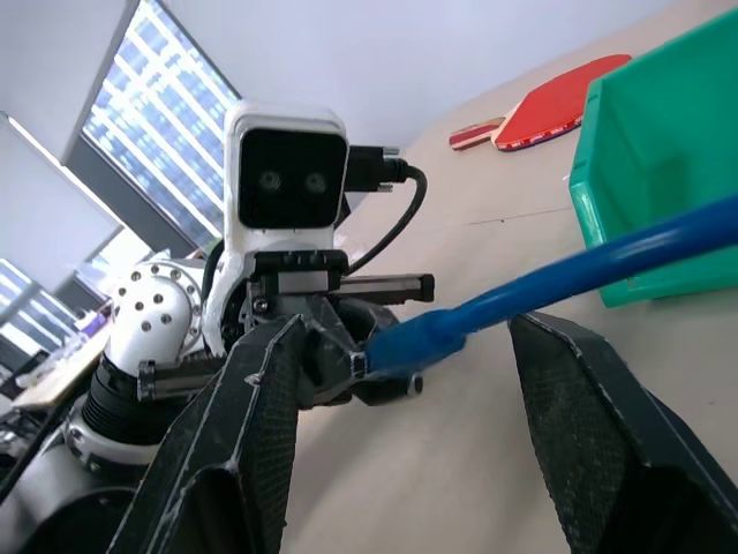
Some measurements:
[request] What depth does the camera see pixel (291, 412) at? Answer in centimeters.
[reply] 8.1 cm
[request] How far away does pixel (344, 373) sit from the point where this was shot? Answer in centimeters.
[reply] 12.6 cm
[request] quick q: pixel (464, 236) under 30 cm from the cam? Answer yes or no.
[reply] no
[request] Which is the more distant of pixel (77, 450) and pixel (298, 284)?
[reply] pixel (77, 450)
[request] Determine whether pixel (249, 381) or pixel (682, 322) is closer to the camera.
[reply] pixel (249, 381)
